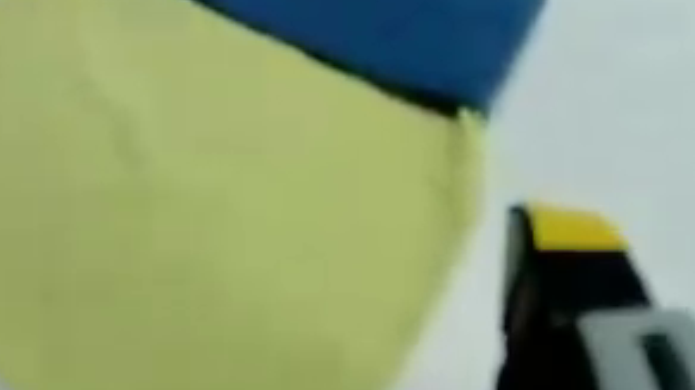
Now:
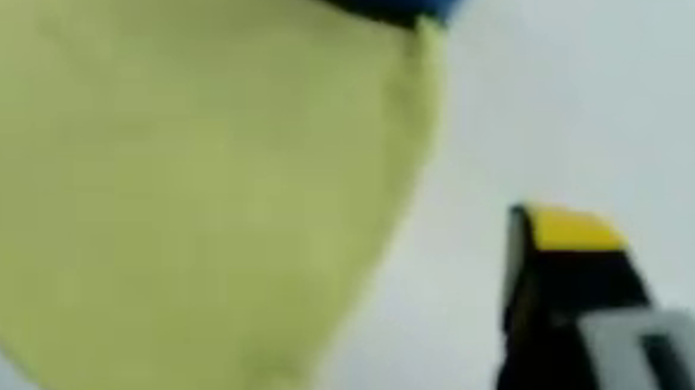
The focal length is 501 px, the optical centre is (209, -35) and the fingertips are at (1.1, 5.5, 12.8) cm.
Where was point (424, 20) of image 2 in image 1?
[466, 111]
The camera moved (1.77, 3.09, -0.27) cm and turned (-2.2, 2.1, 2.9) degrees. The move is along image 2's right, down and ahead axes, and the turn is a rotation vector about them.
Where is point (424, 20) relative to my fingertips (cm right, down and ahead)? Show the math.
In image 1: (466, 111)
Lens distortion: too large to triangulate
Depth by eye ≈ 24.4 cm
Right of the camera ≈ 11.3 cm
Down from the camera ≈ 2.8 cm
Offset = (right, down, depth) - fingertips = (11.3, 2.8, 24.4) - (1.1, 5.5, 12.8) = (10.2, -2.7, 11.6) cm
Between the fingers? no
